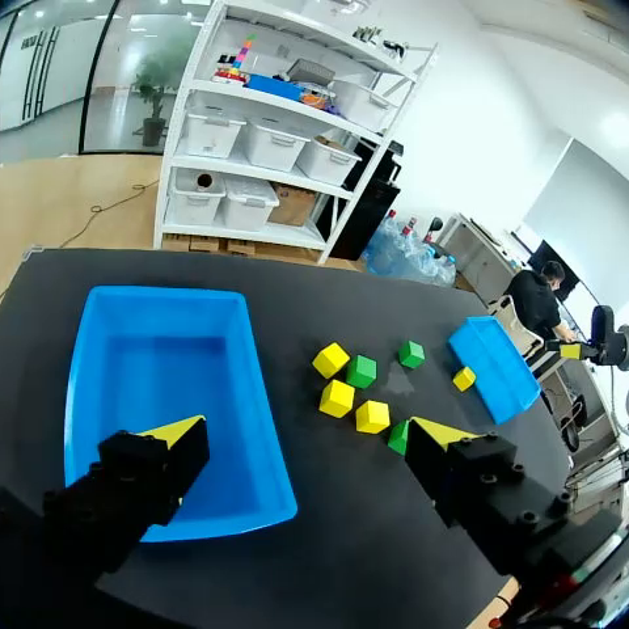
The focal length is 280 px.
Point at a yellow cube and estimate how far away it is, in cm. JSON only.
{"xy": [338, 396], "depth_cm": 30.7}
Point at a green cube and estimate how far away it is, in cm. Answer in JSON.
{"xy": [362, 372], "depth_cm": 34.6}
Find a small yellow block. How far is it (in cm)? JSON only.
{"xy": [374, 413], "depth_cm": 30.9}
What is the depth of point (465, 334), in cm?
49.8
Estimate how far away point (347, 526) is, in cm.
22.8
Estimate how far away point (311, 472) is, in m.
0.26
